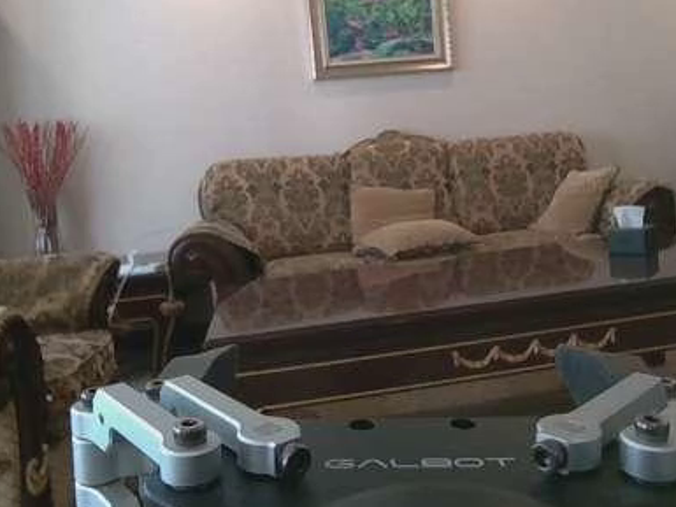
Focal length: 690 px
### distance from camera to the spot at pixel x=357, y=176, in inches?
141.8 in

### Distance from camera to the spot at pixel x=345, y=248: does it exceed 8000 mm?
nope

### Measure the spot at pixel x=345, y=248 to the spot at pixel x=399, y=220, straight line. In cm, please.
31.1 cm

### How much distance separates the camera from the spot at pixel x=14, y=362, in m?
1.544 m

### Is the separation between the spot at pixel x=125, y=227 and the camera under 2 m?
nope

